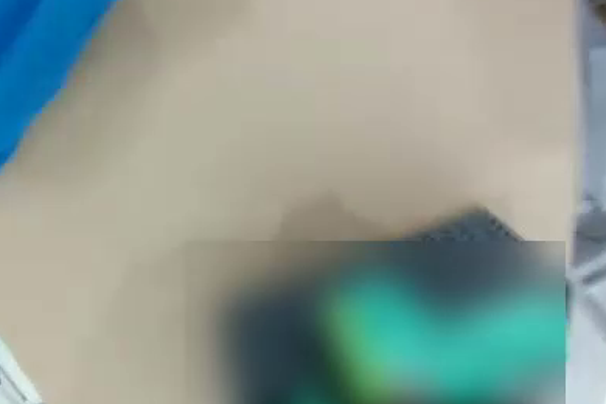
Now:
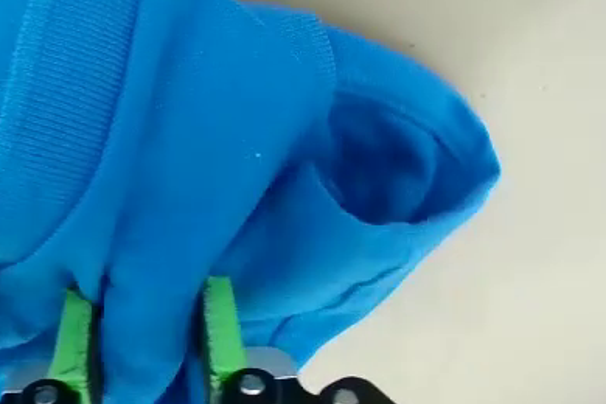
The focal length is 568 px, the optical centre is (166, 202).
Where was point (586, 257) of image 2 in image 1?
[199, 38]
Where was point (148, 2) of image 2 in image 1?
out of view
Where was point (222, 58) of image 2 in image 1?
out of view
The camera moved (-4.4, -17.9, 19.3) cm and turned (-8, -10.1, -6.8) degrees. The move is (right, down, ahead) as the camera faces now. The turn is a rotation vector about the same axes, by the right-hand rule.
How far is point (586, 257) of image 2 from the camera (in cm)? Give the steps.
Same point in image 1: (199, 38)
Lens distortion: too large to triangulate
Estimated depth ≈ 16.2 cm
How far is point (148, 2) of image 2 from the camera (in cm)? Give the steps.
Same point in image 1: out of view, so can't triangulate
Estimated depth ≈ 10.4 cm
